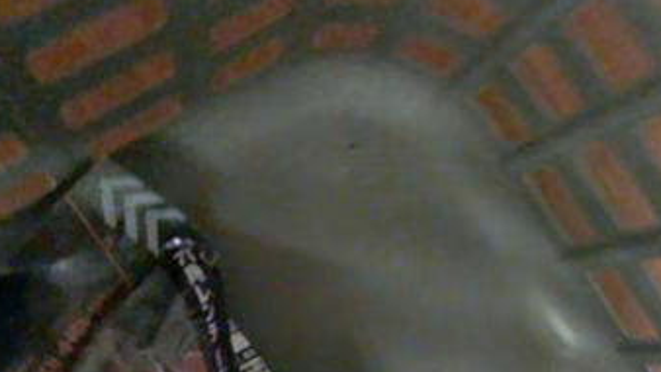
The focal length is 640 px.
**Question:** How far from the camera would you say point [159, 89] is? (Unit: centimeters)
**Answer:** 15.0 cm

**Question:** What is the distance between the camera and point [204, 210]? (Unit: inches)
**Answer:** 7.3 in

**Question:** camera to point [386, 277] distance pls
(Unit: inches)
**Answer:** 7.6 in

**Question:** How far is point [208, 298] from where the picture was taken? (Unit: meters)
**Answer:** 0.176 m

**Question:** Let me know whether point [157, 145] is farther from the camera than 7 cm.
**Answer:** yes

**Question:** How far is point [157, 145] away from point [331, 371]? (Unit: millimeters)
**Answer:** 81 mm

